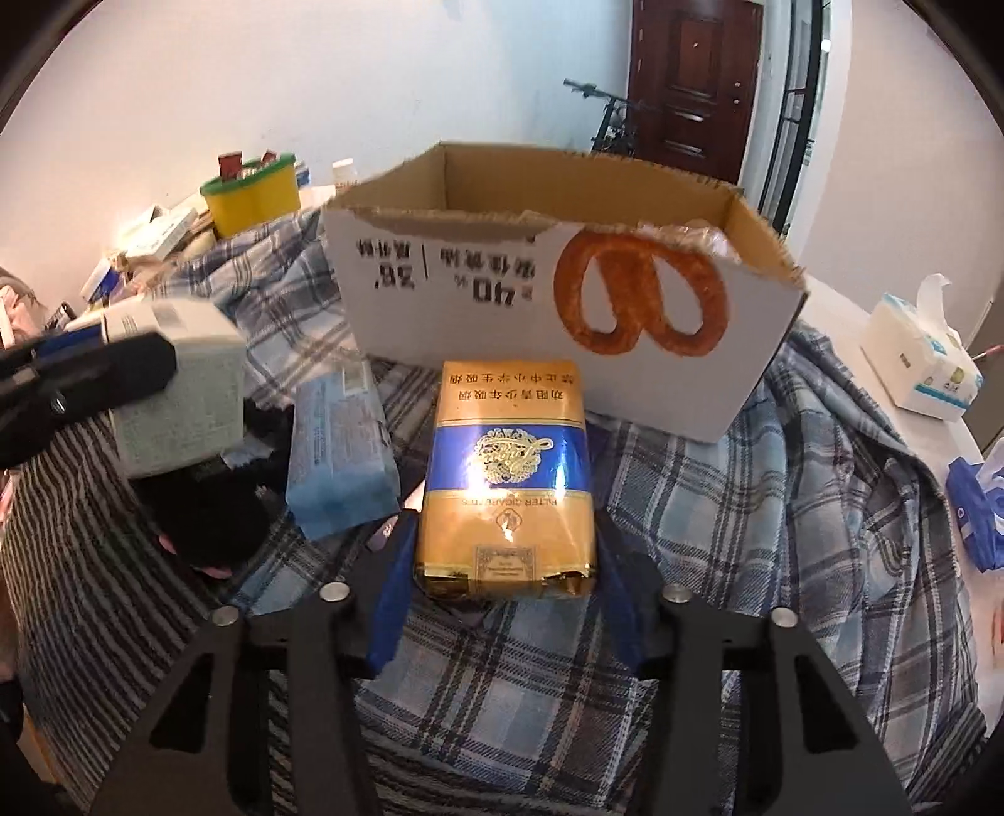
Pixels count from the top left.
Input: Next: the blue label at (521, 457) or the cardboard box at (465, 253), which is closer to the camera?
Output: blue label
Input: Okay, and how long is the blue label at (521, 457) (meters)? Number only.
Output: 0.049
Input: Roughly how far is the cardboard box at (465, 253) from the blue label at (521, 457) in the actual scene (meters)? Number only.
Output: 0.085
